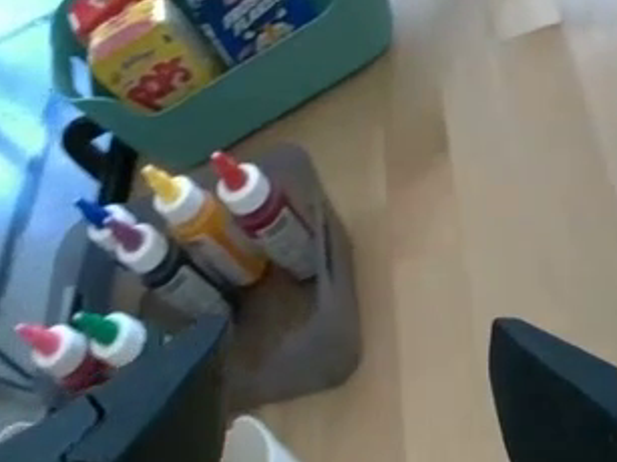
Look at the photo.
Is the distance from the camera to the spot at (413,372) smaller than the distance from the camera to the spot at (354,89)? Yes
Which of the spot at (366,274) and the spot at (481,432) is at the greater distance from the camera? The spot at (366,274)
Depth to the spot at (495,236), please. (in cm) Roughly 41 cm
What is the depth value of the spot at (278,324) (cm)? Roughly 44 cm
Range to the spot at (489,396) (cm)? Roughly 36 cm
